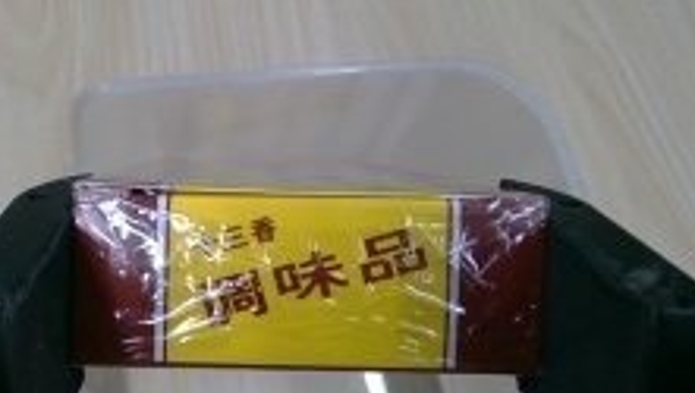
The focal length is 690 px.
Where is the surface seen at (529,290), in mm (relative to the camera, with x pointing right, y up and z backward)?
(22, -11, -89)

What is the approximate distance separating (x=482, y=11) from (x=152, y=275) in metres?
0.276

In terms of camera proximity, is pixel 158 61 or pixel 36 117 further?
pixel 158 61

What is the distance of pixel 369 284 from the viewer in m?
0.085

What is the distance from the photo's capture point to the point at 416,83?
19.5 cm

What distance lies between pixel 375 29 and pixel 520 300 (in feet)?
0.765

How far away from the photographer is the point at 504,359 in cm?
8.9

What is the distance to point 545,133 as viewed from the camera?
0.193 metres

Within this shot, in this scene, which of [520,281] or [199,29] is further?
[199,29]

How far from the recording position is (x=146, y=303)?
80mm

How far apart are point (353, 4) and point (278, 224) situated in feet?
0.795

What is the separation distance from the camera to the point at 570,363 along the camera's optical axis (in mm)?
84

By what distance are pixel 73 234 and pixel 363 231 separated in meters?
0.035

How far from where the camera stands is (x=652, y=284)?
74mm

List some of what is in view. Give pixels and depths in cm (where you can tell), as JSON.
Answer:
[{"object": "clear plastic container", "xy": [316, 133]}, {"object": "yellow-and-maroon wrapped box", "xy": [309, 275], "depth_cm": 8.4}]

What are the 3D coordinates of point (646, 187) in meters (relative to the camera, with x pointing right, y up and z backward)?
(0.122, 0.004, -0.311)

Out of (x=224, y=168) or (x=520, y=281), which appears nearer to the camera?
(x=520, y=281)

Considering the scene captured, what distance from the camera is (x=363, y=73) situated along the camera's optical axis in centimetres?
18.6
